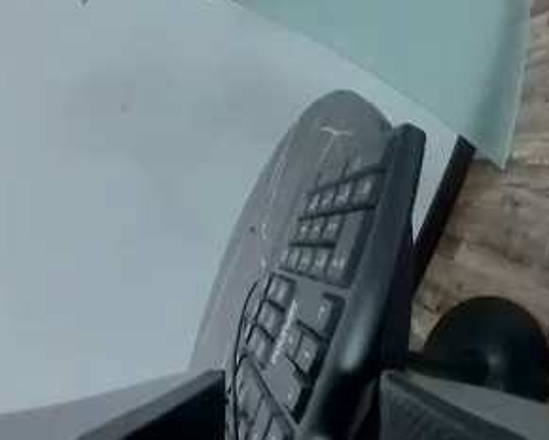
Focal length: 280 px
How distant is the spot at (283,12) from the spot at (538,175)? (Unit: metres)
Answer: About 0.848 metres.
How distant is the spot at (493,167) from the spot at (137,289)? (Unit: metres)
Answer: About 1.232 metres.
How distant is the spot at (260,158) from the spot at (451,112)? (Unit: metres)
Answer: About 0.583 metres.
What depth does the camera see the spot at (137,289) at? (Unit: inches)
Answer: It's roughly 31.9 inches from the lens.
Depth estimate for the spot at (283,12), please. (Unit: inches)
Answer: It's roughly 24.4 inches from the lens.
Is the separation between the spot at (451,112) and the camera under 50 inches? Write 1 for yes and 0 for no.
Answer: 1
